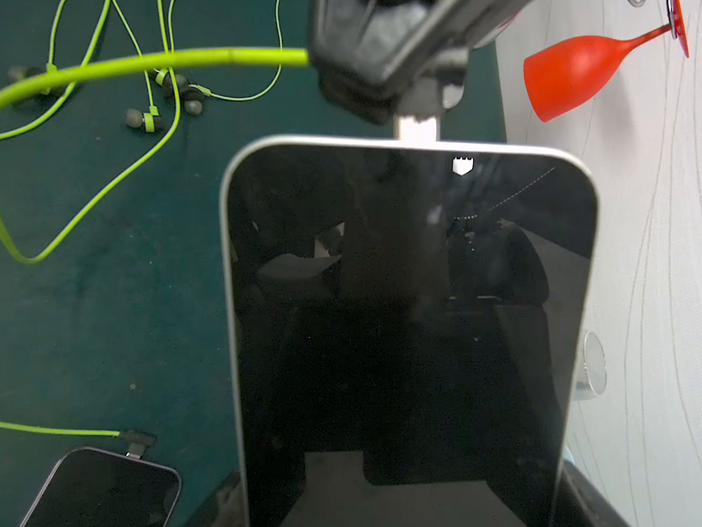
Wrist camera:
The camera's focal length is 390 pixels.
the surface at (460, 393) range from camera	3 in
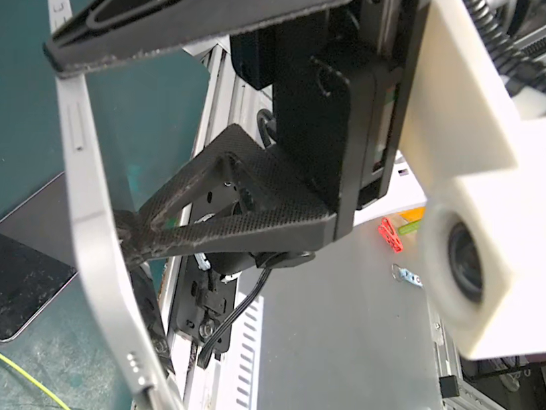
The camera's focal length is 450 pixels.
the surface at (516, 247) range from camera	4 in
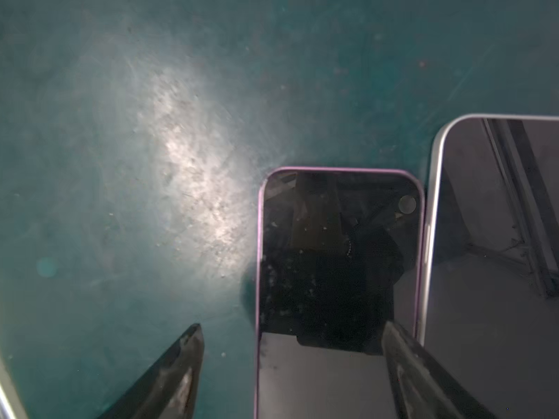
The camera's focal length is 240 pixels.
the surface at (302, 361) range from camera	5 in
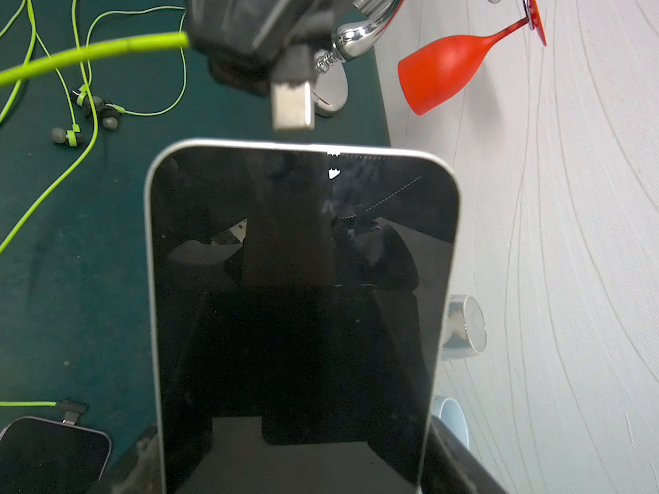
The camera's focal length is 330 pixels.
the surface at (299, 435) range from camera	3 in
